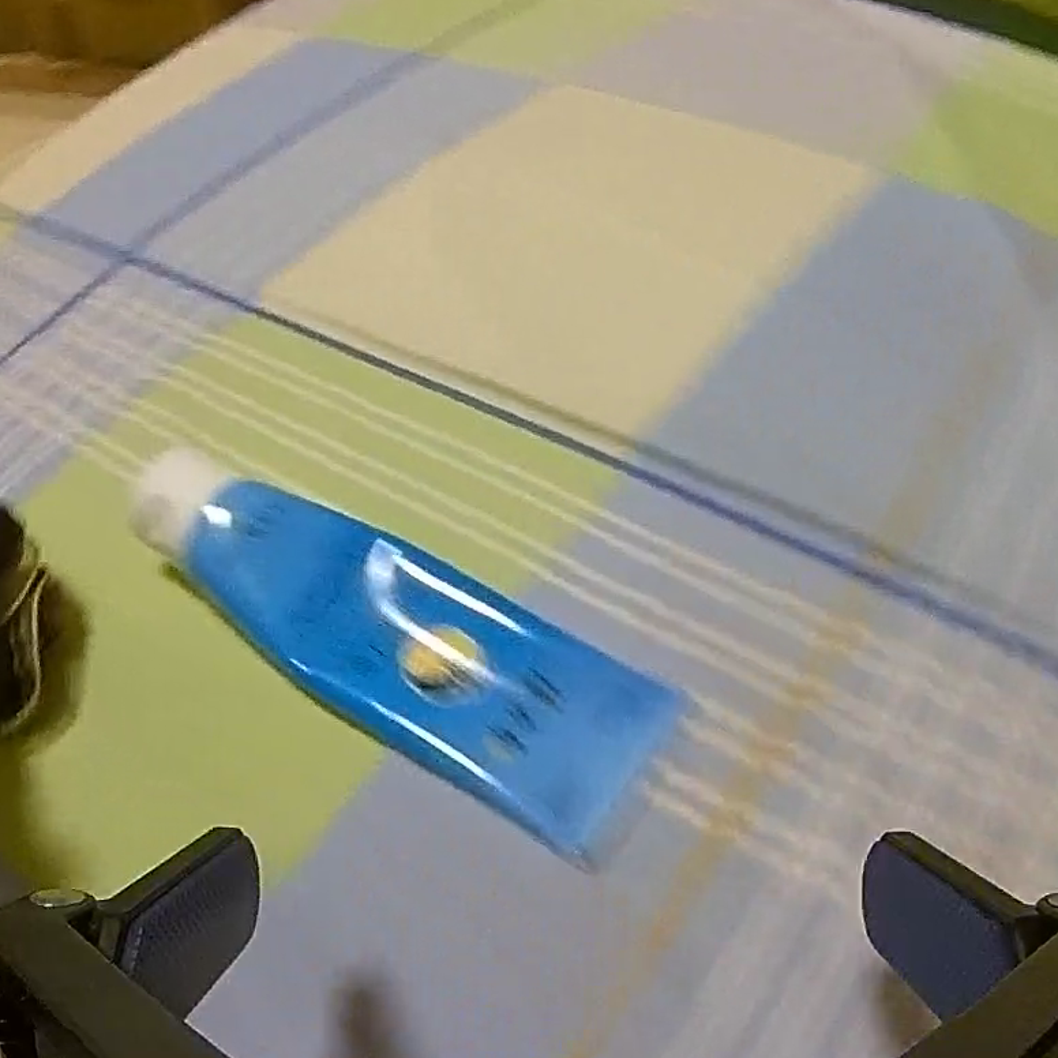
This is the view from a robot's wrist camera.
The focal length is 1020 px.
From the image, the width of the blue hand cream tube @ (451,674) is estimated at 42 mm.
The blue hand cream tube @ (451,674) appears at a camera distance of 222 mm.
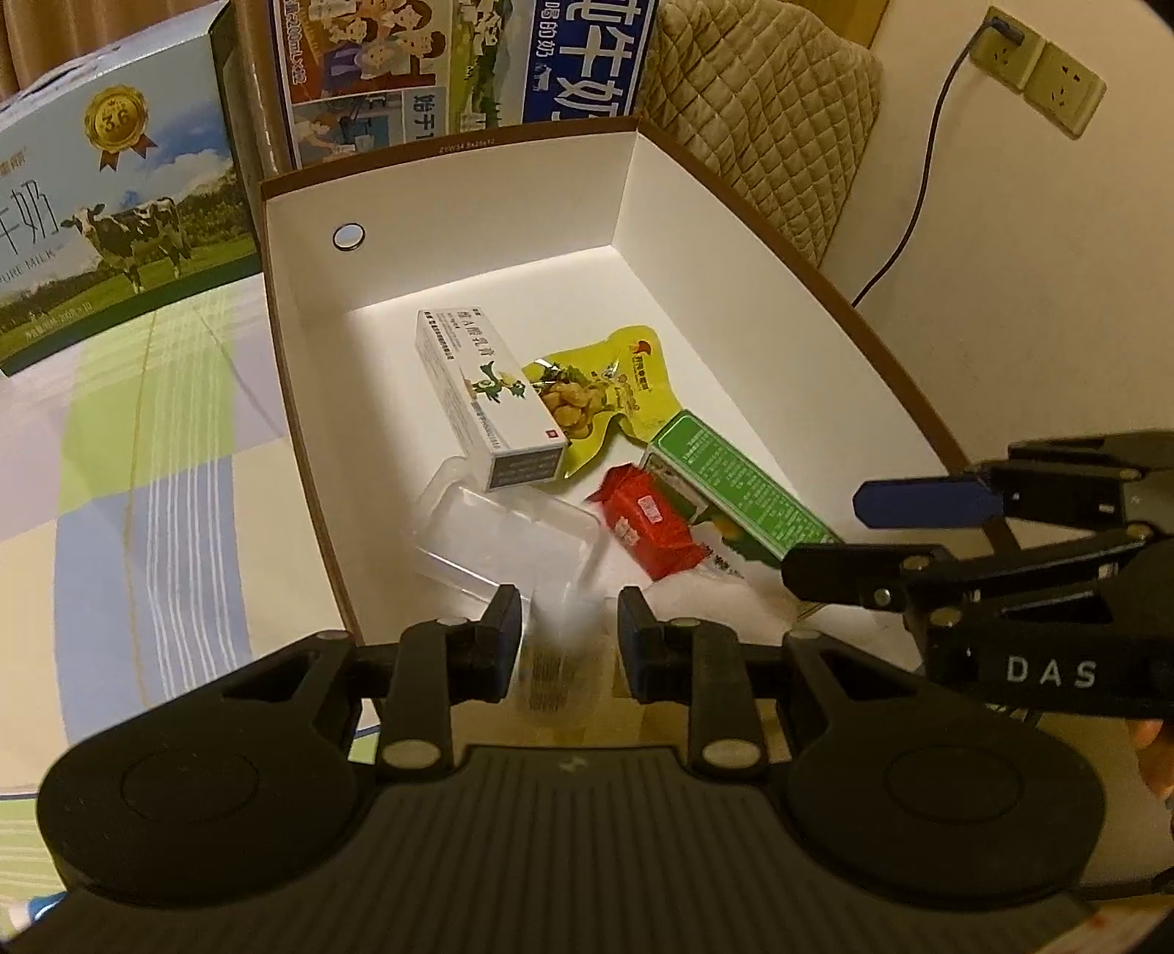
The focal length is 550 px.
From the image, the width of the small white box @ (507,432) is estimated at 45 mm.
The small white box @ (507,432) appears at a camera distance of 246 mm.
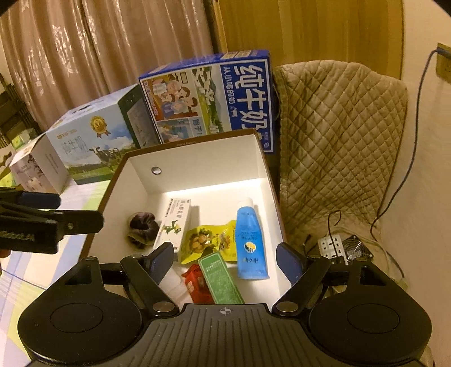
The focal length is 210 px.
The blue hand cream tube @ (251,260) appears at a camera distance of 295 mm.
